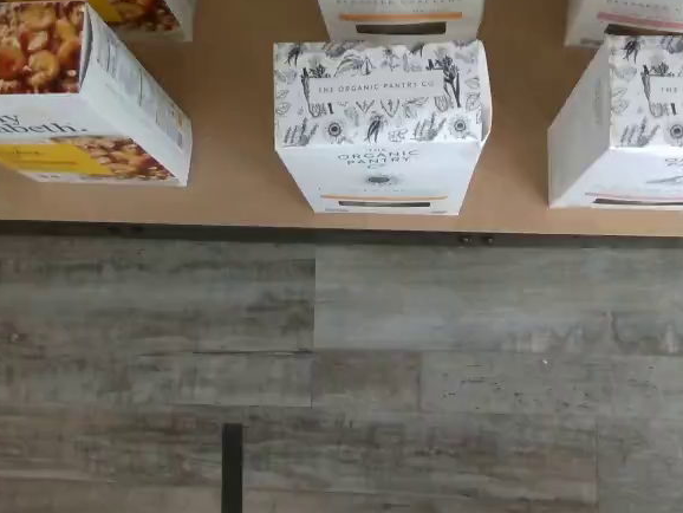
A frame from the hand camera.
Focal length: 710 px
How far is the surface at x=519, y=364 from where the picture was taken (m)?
0.626
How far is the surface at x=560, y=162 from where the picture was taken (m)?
0.530
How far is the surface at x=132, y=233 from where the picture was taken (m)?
0.667
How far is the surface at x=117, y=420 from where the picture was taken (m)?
0.654
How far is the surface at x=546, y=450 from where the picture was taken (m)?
0.612
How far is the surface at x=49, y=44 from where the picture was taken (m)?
0.413
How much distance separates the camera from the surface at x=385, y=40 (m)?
0.586
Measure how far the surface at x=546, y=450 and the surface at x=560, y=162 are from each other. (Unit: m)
0.250
